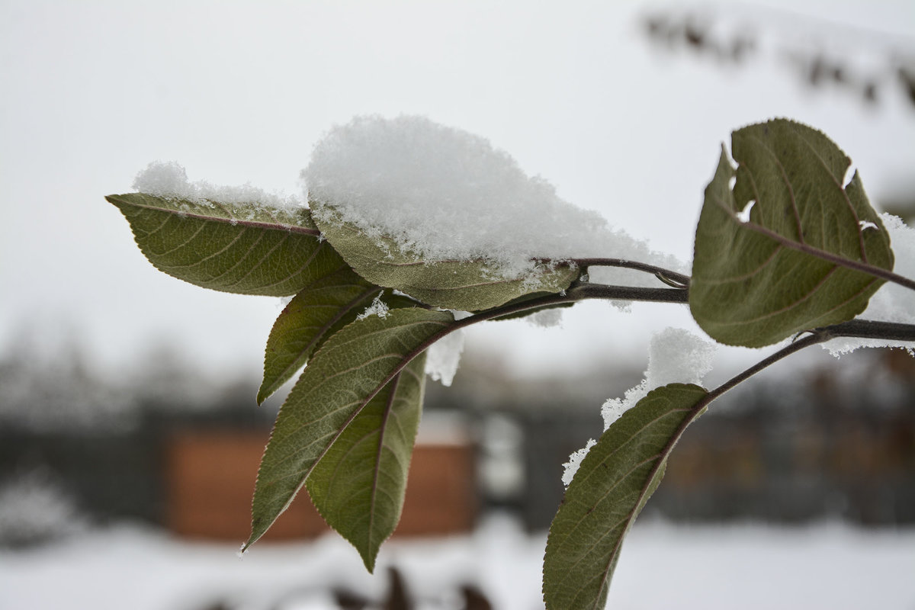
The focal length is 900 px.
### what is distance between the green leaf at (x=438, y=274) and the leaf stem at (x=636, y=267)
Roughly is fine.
5cm.

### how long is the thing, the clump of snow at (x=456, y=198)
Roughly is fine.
11cm.

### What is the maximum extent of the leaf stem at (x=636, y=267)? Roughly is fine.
3cm.

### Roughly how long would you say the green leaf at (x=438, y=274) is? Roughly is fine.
7cm.

